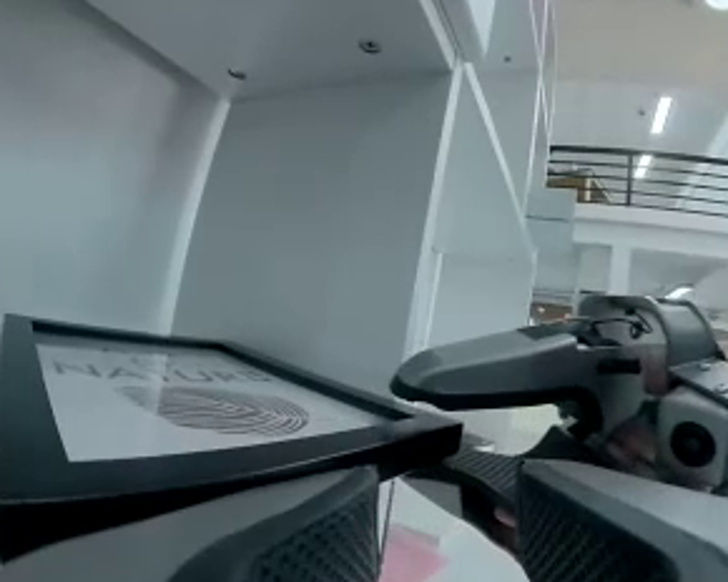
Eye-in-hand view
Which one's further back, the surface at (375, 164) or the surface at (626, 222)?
The surface at (626, 222)
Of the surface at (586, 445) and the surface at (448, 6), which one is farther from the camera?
The surface at (448, 6)
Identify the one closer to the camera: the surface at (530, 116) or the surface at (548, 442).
The surface at (548, 442)
